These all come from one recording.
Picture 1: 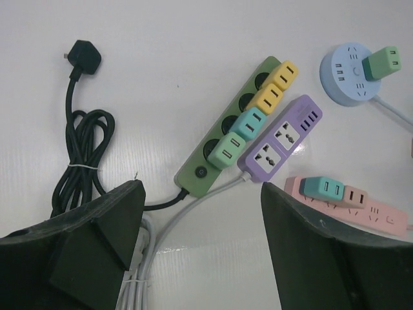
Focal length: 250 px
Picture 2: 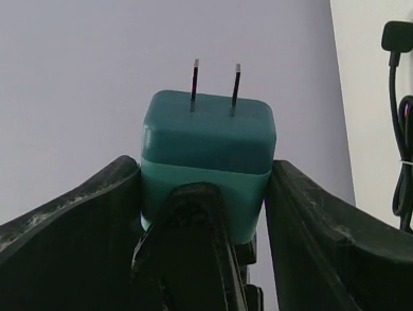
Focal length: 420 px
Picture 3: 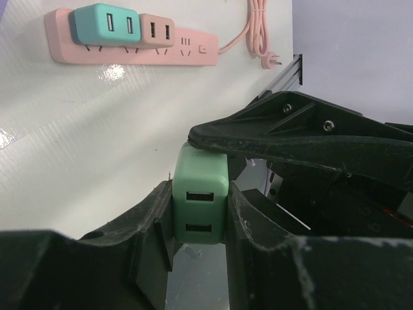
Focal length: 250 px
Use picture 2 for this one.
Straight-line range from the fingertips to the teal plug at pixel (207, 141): 0.027 metres.
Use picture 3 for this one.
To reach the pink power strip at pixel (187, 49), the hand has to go left.
